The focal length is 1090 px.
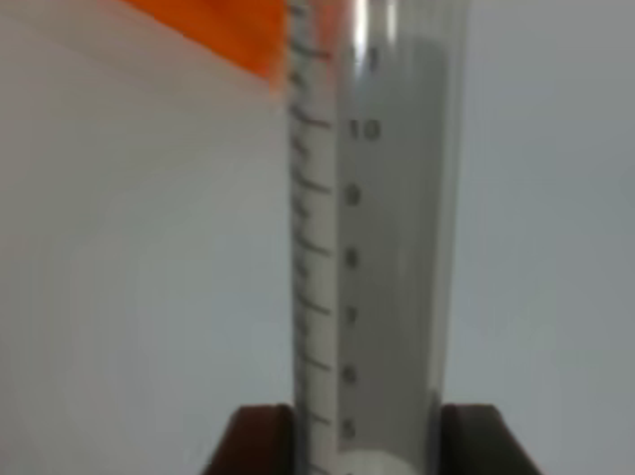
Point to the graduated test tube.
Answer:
[372,189]

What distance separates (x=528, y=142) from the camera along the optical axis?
0.36 metres

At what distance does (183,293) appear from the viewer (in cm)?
36.8

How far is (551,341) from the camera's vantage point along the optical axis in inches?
13.84

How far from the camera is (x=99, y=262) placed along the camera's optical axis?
1.222 feet

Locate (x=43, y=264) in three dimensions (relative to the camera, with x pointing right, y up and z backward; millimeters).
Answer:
(-93, -9, -375)

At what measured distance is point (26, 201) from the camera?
14.85 inches

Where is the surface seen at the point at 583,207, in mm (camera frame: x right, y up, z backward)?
(86, 10, -353)

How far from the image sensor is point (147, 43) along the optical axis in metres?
0.37

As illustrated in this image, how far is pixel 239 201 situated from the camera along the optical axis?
1.205 ft

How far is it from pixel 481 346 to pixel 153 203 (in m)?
0.12

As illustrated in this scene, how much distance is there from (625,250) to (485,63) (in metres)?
0.08

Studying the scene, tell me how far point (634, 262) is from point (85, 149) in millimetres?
187

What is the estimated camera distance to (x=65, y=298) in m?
0.37

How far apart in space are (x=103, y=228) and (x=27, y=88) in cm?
5.6
